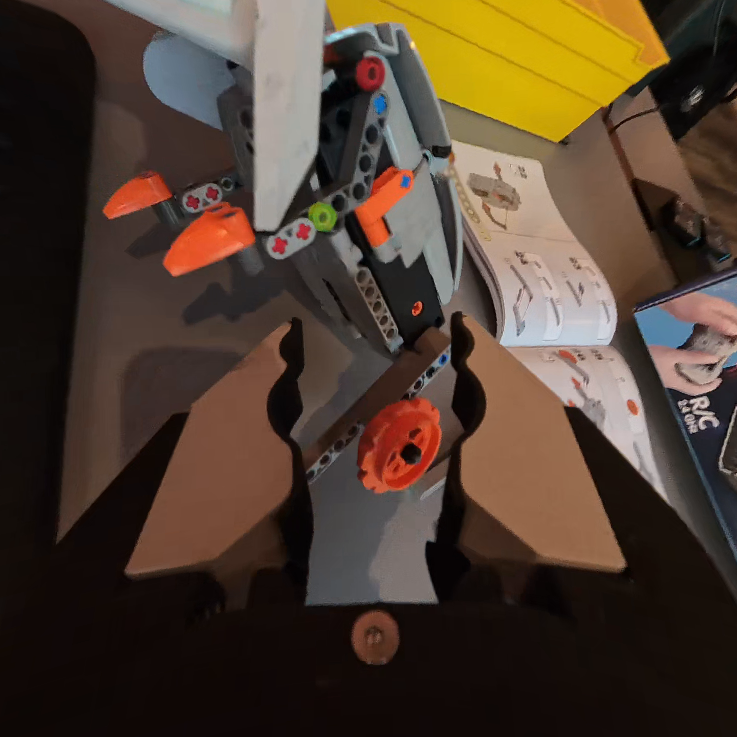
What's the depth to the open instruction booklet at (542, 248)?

Its depth is about 12.0 inches.

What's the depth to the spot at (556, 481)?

Its depth is about 2.9 inches.

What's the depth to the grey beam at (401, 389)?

Its depth is about 6.5 inches.

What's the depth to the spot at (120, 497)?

Its depth is about 2.9 inches.

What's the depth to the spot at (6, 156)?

Its depth is about 6.2 inches.

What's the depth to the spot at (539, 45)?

Its depth is about 11.5 inches.

